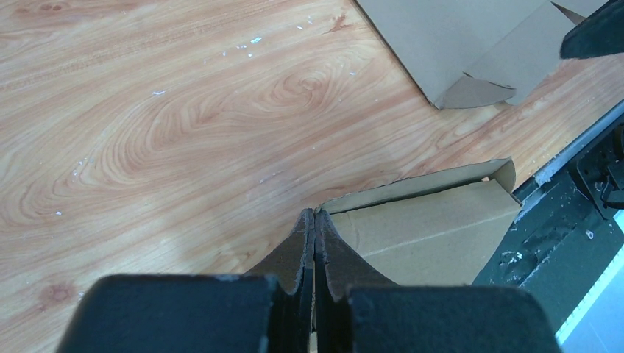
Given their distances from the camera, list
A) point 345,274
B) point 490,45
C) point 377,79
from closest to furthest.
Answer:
point 345,274 < point 377,79 < point 490,45

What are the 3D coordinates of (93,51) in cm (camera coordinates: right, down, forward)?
(-13.7, -7.9, 19.2)

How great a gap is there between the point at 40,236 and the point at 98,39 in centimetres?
12.1

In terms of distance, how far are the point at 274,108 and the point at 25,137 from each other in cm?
14.4

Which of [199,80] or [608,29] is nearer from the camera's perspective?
[608,29]

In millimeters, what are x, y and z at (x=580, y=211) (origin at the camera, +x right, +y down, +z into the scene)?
(265, 32, 317)

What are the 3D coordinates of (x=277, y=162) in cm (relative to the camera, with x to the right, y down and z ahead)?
(-2.8, -1.2, 22.1)

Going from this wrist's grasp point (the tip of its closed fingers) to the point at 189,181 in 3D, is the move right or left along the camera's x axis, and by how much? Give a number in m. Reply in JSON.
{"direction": "left", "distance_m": 0.079}

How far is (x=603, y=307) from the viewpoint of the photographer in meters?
0.302

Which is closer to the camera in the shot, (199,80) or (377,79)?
(199,80)

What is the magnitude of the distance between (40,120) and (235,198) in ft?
0.381

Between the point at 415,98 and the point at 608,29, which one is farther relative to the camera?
the point at 415,98

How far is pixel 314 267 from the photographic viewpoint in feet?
0.278

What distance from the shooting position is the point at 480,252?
0.611ft

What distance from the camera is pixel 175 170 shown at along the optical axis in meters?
0.197

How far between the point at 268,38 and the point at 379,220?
16.1cm

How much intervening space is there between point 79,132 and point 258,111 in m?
0.107

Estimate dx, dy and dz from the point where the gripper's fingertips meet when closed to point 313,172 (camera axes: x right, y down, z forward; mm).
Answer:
(-2, -23, 79)

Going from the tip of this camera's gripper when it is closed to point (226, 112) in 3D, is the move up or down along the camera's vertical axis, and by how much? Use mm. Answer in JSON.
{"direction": "up", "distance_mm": 63}

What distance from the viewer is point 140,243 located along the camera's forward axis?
18.3 centimetres

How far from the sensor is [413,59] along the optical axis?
0.277m

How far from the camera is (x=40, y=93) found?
0.178 meters

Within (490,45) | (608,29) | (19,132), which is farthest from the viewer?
(490,45)

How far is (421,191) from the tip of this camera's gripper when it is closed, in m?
0.066

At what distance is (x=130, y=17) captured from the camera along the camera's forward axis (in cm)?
20.3

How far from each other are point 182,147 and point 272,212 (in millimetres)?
71

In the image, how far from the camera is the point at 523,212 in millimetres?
294
